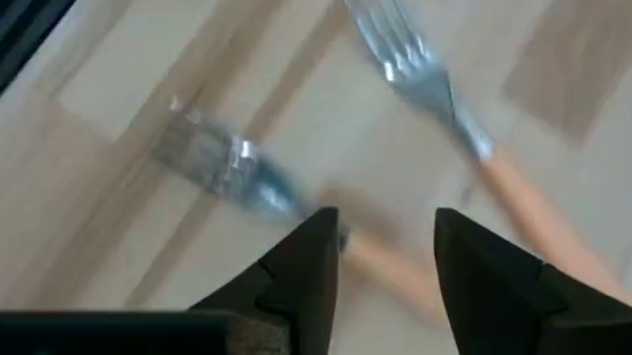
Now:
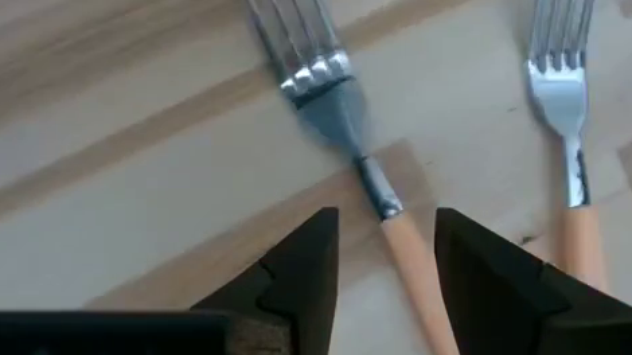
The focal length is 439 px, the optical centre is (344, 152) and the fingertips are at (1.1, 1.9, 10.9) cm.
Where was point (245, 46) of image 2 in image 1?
[184, 187]
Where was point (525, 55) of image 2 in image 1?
[381, 68]
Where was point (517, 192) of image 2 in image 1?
[439, 169]
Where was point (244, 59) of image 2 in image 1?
[188, 196]
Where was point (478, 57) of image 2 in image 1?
[349, 90]
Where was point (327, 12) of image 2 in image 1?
[229, 127]
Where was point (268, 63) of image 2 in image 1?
[205, 190]
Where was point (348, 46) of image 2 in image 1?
[255, 139]
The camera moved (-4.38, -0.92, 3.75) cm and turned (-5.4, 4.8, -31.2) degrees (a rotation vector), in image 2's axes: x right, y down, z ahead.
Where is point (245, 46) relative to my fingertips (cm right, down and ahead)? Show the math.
In image 1: (184, 187)
Lens distortion: small
Without the rotation = (184, 187) rotated by (5.4, -4.8, 31.2) degrees = (158, 46)
Disparity in x = 158 - 245 = -87 px
Pixels from centre = 158 - 344 = -186 px
Depth = (focal length * move right - pixels from centre * move ahead) / disparity = (439 * (-4.38) - (-186) * 3.75) / (-87) = (-1922.82 - (-697.5)) / (-87) = -1225.32 / (-87) = 14.1 cm
Right of the camera = (x - centre x) * depth / focal length = (245 - 344) * 14.1 / 439 = -3.2 cm
Down from the camera = (y - centre y) * depth / focal length = (46 - 152) * 14.1 / 439 = -3.4 cm
From the fingertips = (right, down, depth) - fingertips = (-3.2, -3.4, 14.1) - (1.1, 1.9, 10.9) = (-4.3, -5.3, 3.2) cm
Between the fingers? no
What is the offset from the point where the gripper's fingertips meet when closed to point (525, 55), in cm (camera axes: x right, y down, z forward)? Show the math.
In image 1: (381, 68)
Lens distortion: small
Without the rotation = (381, 68) rotated by (5.4, -4.8, 31.2) degrees = (396, 49)
Disparity in x = 396 - 525 = -129 px
Pixels from centre = 396 - 344 = 52 px
Depth = (focal length * move right - pixels from centre * move ahead) / disparity = (439 * (-4.38) - 52 * 3.75) / (-129) = (-1922.82 - 195) / (-129) = -2117.82 / (-129) = 16.4 cm
Right of the camera = (x - centre x) * depth / focal length = (525 - 344) * 16.4 / 439 = 6.8 cm
Down from the camera = (y - centre y) * depth / focal length = (55 - 152) * 16.4 / 439 = -3.6 cm
From the fingertips = (right, down, depth) - fingertips = (6.8, -3.6, 16.4) - (1.1, 1.9, 10.9) = (5.7, -5.5, 5.5) cm
Between the fingers? no
